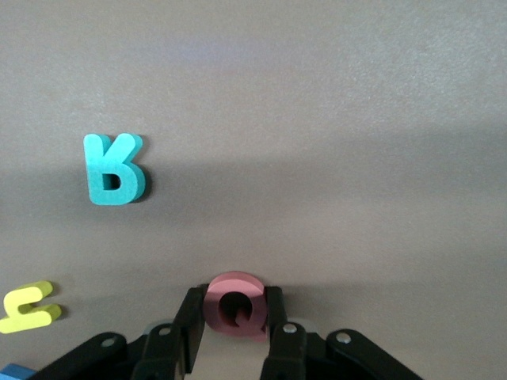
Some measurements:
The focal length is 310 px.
From the image, the width of the blue foam letter near (108, 160) is estimated at 23 mm.
The camera sees the blue foam letter near (108, 160) at a depth of 142 mm.
